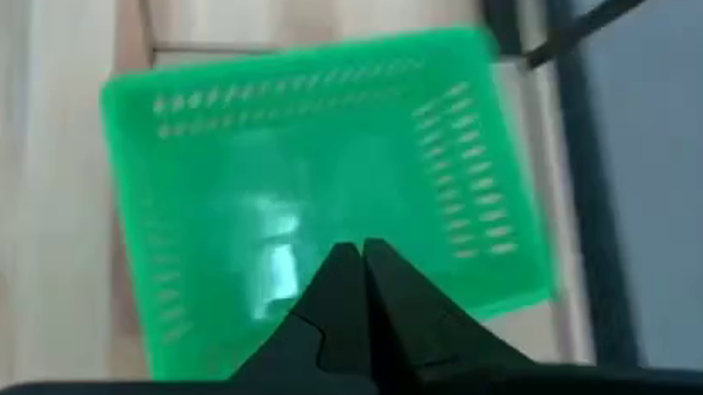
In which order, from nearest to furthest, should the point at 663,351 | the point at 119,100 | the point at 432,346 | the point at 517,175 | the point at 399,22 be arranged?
the point at 432,346 → the point at 119,100 → the point at 517,175 → the point at 399,22 → the point at 663,351

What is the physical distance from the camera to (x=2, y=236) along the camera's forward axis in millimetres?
261

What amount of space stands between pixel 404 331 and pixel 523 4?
0.33 meters

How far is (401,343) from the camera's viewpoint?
6.9 cm

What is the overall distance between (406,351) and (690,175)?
5.426 feet

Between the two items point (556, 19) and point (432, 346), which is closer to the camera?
point (432, 346)

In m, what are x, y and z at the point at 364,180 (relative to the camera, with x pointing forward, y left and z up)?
(0.290, -0.006, 0.009)

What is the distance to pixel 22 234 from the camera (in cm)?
26.4

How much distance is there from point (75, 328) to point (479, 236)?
0.659 feet

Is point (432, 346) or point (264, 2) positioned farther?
point (264, 2)

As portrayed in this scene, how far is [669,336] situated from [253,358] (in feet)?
5.09

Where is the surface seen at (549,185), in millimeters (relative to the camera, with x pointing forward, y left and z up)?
(336, -115, 7)

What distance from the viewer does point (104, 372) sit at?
0.27m

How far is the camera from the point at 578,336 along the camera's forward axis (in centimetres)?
33.3

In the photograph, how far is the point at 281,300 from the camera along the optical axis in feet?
0.91

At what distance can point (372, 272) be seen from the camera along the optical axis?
0.295 feet

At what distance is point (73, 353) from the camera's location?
10.40 inches

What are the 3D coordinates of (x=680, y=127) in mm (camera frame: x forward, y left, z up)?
(1500, -848, 183)

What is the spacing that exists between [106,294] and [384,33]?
22.1 centimetres

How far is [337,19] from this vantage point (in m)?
0.33

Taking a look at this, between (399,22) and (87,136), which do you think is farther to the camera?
(399,22)

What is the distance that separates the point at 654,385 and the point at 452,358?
29 mm

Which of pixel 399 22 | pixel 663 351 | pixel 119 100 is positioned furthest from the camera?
pixel 663 351
